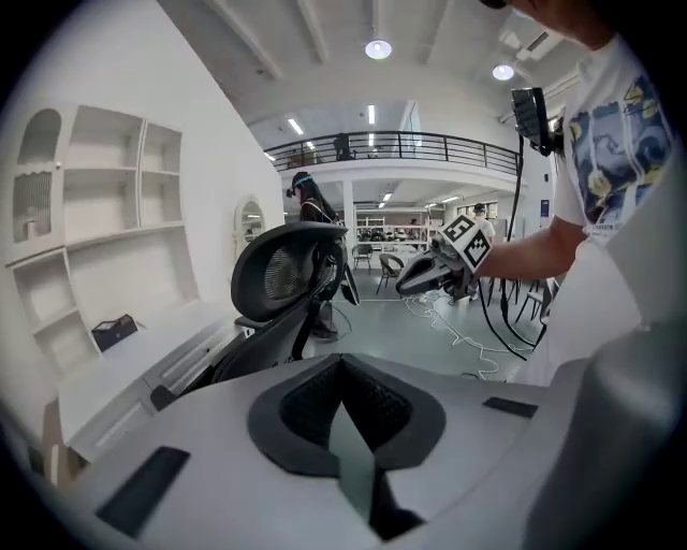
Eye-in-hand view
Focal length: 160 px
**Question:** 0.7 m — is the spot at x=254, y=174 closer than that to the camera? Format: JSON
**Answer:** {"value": false}

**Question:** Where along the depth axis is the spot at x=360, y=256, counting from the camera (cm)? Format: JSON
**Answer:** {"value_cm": 394.9}

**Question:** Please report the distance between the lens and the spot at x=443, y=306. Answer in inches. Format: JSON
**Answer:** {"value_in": 79.8}

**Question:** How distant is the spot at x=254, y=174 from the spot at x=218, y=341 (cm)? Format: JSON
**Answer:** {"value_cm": 190.3}

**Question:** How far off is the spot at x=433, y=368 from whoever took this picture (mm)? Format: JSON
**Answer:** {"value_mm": 1083}

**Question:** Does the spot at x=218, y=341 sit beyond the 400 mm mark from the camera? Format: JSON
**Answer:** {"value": true}

